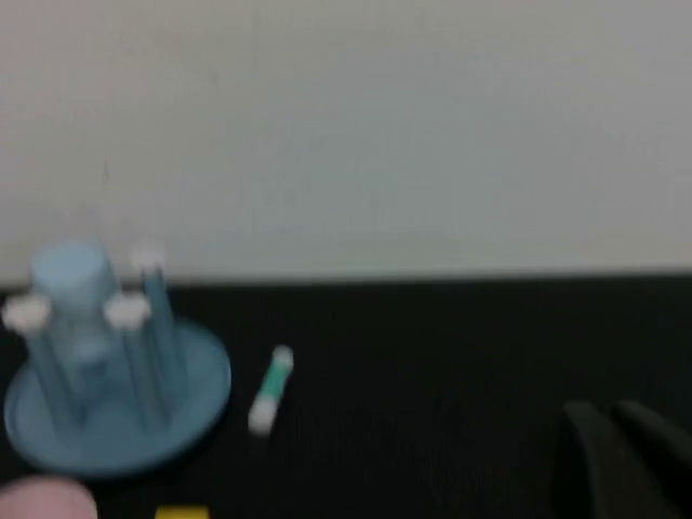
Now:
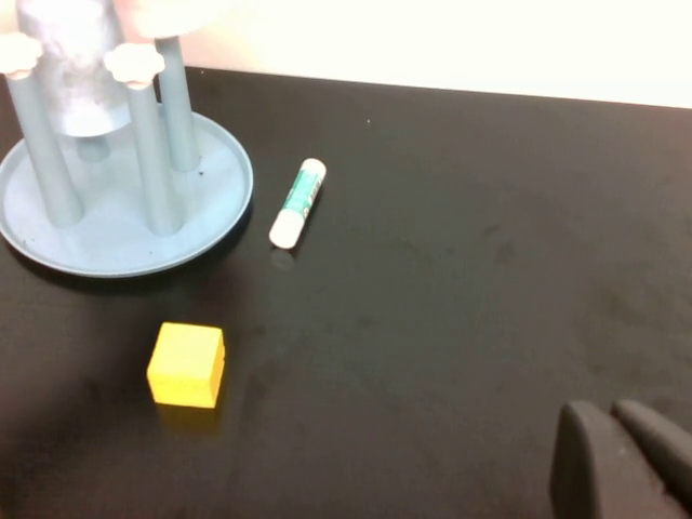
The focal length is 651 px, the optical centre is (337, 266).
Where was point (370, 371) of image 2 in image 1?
out of view
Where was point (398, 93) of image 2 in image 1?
[353, 281]
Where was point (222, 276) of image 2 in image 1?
[206, 468]
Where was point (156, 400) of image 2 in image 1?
out of view
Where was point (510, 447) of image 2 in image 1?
out of view
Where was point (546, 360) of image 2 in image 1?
out of view
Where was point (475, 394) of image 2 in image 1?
out of view
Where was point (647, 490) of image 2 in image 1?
on the gripper
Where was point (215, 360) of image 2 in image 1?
out of view
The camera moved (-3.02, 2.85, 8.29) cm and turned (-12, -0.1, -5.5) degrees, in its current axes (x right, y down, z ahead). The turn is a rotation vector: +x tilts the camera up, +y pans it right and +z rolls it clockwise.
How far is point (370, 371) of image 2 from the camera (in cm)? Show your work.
In image 1: out of view, so can't triangulate
Estimated depth: about 37.7 cm
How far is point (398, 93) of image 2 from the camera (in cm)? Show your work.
In image 1: (353, 281)
Lens distortion: small
With the camera's turn undone = (353, 281) rotated by (12, 0.1, 5.5) degrees = (360, 145)
Shift in y = 145 - 93 = 52 px
Pixels from centre = 145 - 266 = -121 px
Depth = (focal length * move down - pixels from centre * move ahead) / shift = (651 * 2.85 - (-121) * 8.29) / 52 = (1855.35 - (-1003.09)) / 52 = 2858.44 / 52 = 55.0 cm
